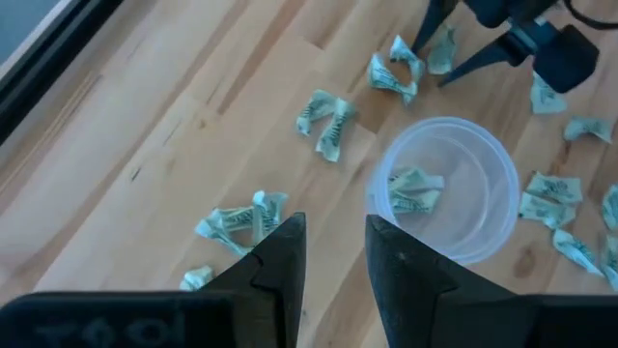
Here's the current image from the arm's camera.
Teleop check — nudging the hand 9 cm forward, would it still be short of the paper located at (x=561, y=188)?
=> Yes.
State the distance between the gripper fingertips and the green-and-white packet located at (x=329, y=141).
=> 19.4 cm.
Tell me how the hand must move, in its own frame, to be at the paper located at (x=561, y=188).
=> 25.0 cm to the right, 6.6 cm down and 20.4 cm forward.
